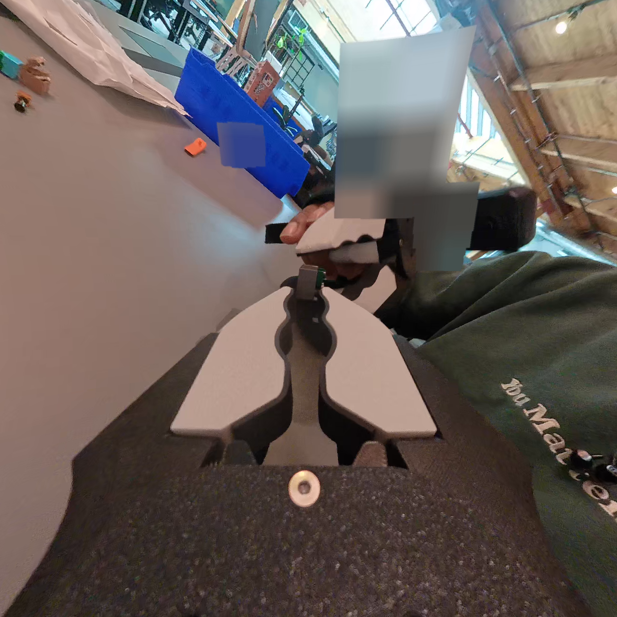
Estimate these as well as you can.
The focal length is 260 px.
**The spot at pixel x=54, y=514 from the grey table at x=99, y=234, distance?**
Approx. 7.2 inches

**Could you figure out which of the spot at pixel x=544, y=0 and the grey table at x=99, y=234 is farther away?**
The spot at pixel x=544, y=0

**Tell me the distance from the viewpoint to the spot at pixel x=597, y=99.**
Approx. 123.8 inches

